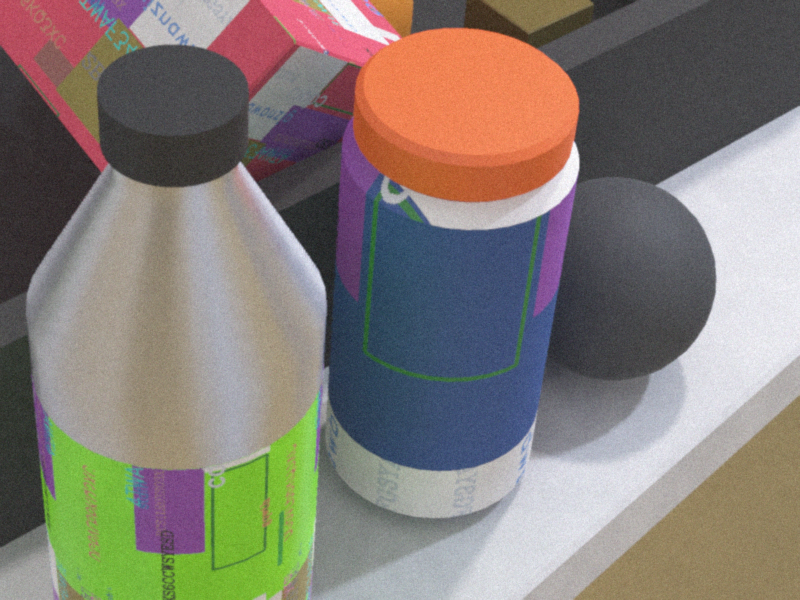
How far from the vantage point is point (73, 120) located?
514 millimetres

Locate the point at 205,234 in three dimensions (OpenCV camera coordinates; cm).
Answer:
(-3.9, -1.3, 37.6)

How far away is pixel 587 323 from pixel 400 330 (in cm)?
8.4

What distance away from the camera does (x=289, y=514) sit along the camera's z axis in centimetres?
42.8

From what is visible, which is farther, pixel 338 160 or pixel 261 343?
pixel 338 160

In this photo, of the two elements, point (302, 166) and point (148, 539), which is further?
point (302, 166)

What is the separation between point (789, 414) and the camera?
1.782 meters

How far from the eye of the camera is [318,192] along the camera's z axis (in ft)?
1.728

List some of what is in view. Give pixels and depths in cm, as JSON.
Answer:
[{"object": "bottle", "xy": [177, 355], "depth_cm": 38.1}, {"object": "ball", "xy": [630, 281], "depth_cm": 54.2}]

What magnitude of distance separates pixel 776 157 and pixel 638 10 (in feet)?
0.332

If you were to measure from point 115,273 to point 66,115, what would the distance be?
148mm

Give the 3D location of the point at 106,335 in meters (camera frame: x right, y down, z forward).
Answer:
(-0.060, 0.007, 0.382)

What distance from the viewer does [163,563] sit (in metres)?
0.419

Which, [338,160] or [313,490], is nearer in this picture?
[313,490]

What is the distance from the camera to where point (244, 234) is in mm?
382

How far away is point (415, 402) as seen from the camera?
50.0 cm

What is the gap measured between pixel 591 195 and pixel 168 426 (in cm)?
20.7

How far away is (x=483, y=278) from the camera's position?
469mm
